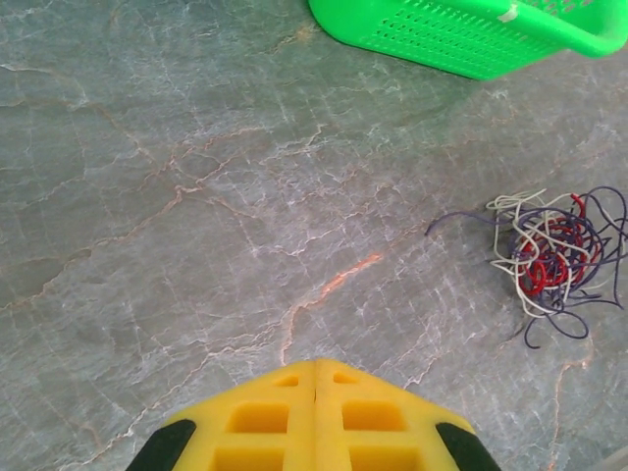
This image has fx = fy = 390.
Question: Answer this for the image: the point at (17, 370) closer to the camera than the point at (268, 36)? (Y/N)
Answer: Y

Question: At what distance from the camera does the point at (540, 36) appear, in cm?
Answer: about 24.4 cm

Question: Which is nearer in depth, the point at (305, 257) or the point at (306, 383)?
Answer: the point at (306, 383)

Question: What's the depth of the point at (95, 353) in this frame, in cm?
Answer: about 17.8 cm

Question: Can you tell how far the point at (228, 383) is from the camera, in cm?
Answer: about 20.1 cm

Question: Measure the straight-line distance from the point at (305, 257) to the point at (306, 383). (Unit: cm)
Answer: about 16.0 cm

